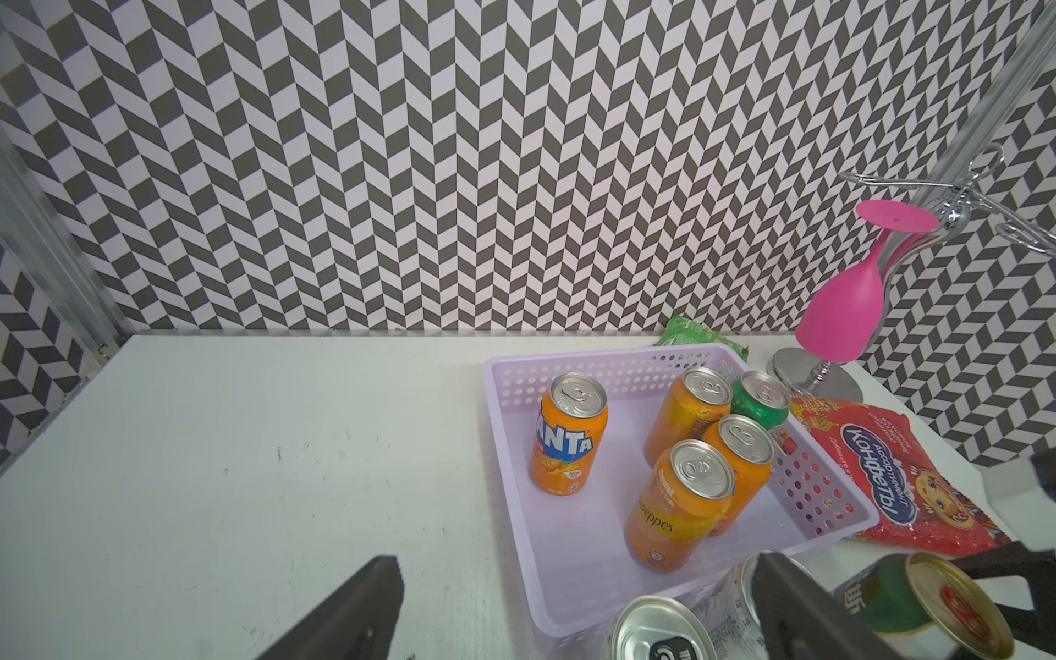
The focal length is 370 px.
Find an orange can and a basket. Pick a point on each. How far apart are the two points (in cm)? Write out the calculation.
Orange can: at (573, 408), depth ≈ 32.8 cm
Basket: at (584, 576), depth ≈ 34.2 cm
Gap in the image plane ≈ 14.6 cm
Depth gap = 34.2 - 32.8 = 1.4 cm
Straight-line distance = sqrt(gap in the image plane^2 + depth gap^2) = sqrt(14.6^2 + 1.4^2) = 14.7 cm
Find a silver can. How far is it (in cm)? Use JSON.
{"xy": [658, 628], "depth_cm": 19.8}
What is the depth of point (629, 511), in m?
0.399
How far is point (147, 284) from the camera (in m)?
0.436
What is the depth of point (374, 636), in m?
0.082
